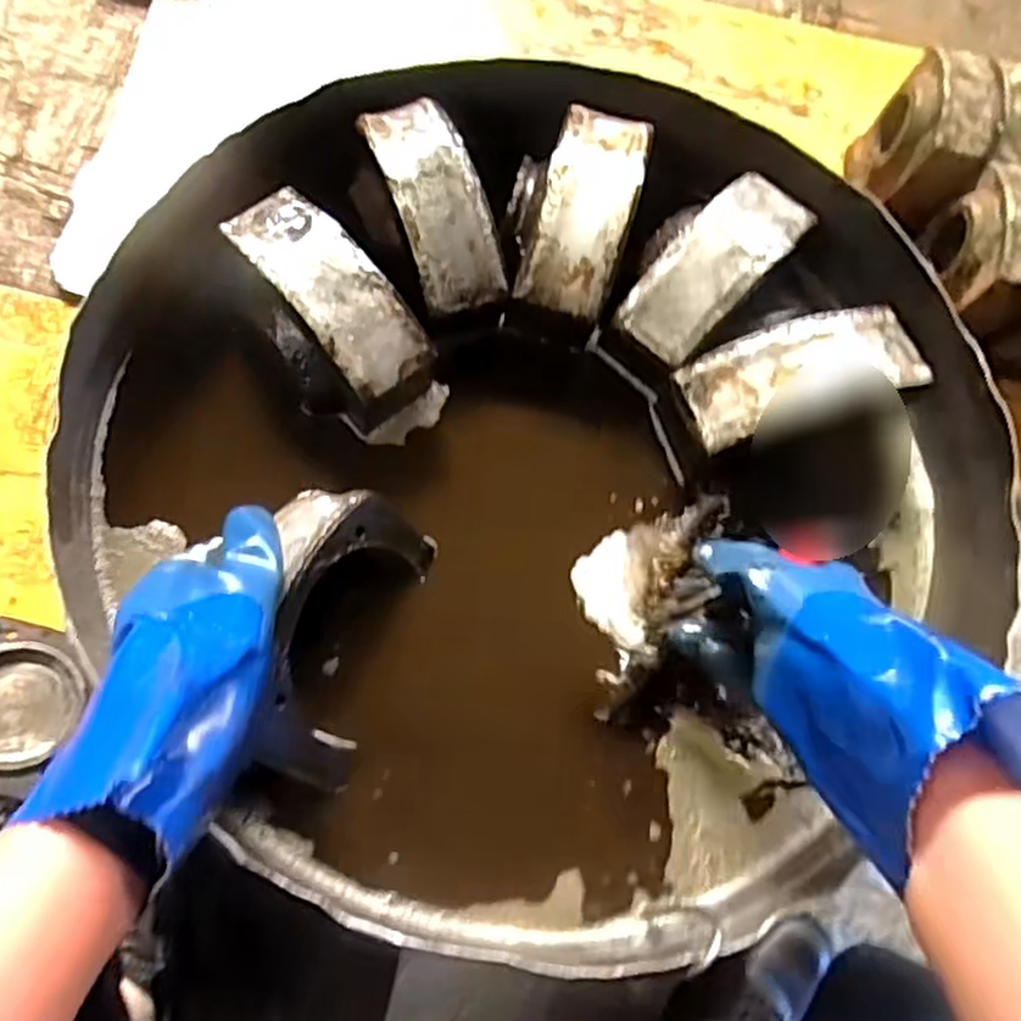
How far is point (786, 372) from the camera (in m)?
0.528
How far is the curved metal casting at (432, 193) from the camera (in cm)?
57.7
